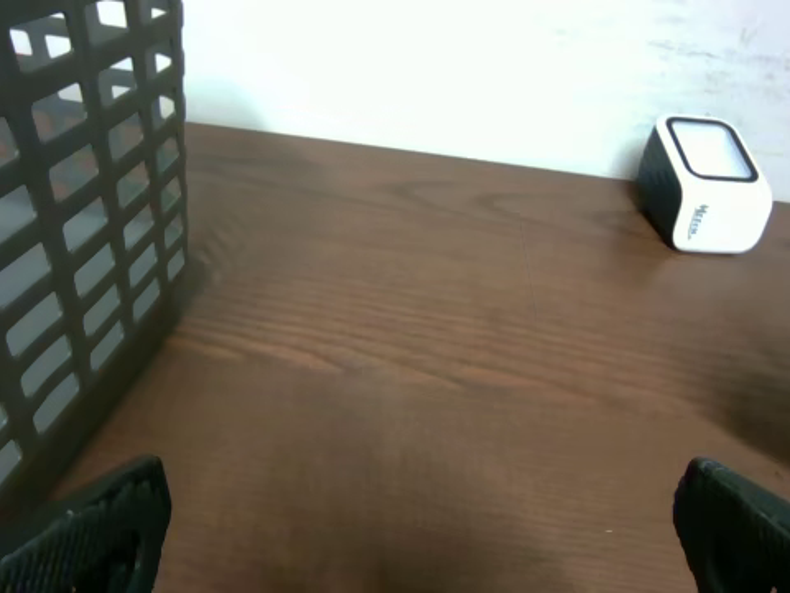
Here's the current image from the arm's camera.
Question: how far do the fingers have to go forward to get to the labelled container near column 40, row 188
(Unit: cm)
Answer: Roughly 11.0 cm.

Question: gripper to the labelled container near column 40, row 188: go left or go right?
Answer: Left.

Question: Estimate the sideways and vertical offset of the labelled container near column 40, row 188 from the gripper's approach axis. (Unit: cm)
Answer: Left 13.0 cm, up 2.5 cm.

